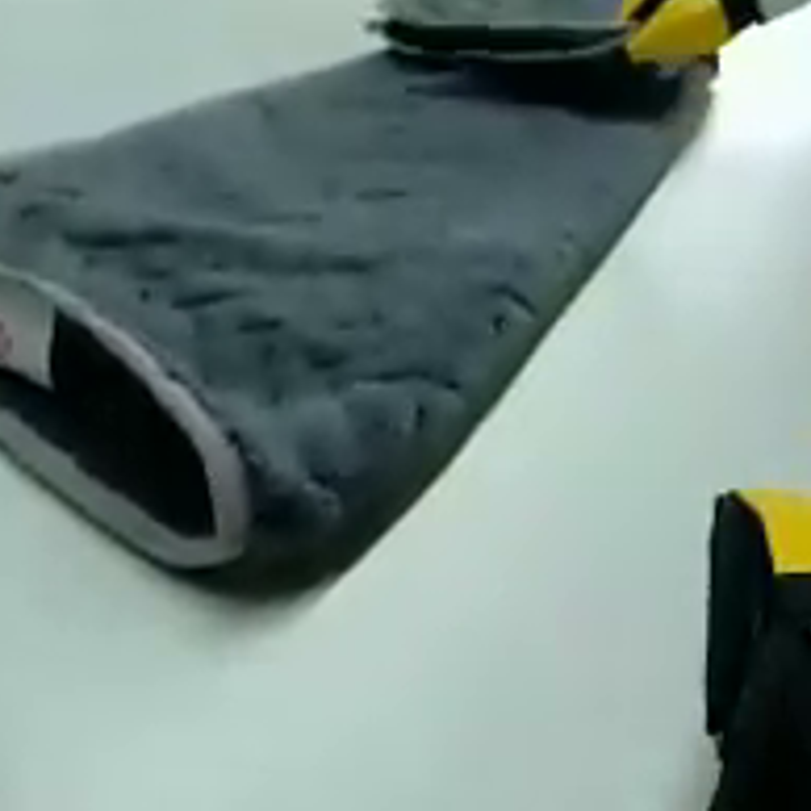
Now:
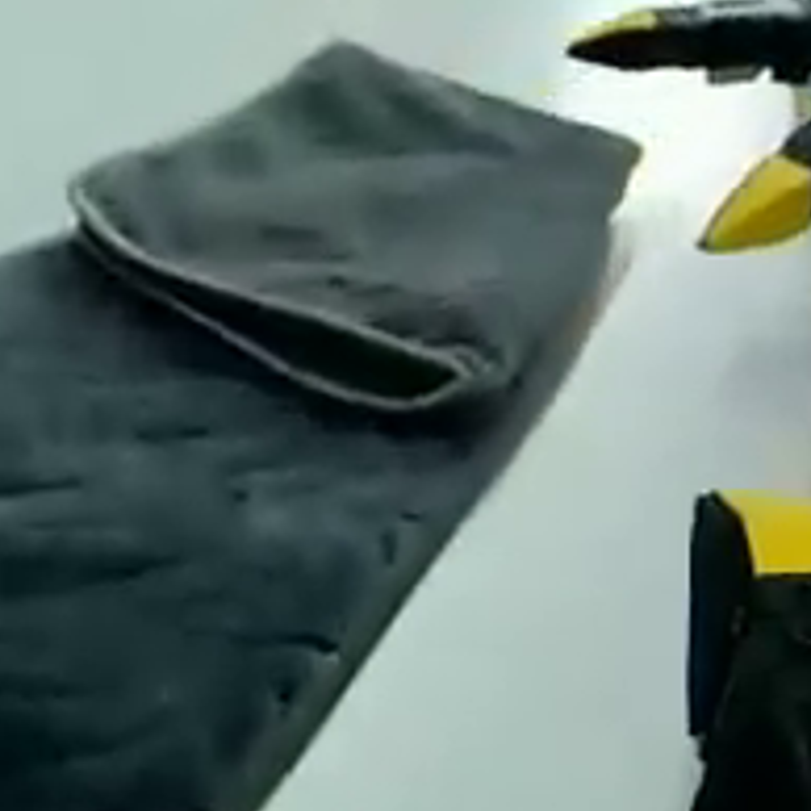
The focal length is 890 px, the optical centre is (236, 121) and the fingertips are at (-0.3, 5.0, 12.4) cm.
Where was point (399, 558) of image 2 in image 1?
[509, 330]
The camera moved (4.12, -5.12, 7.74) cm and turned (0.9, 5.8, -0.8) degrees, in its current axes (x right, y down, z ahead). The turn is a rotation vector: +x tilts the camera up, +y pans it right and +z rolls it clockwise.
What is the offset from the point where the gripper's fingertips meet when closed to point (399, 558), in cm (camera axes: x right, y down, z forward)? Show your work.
In image 1: (509, 330)
Lens distortion: too large to triangulate
Estimated depth ≈ 19.0 cm
Right of the camera ≈ 3.8 cm
Down from the camera ≈ 10.3 cm
From the fingertips = (right, down, depth) − fingertips = (3.8, 10.3, 19.0) − (-0.3, 5.0, 12.4) = (4.1, 5.3, 6.6) cm
If I closed now, would that point be between the fingertips? no
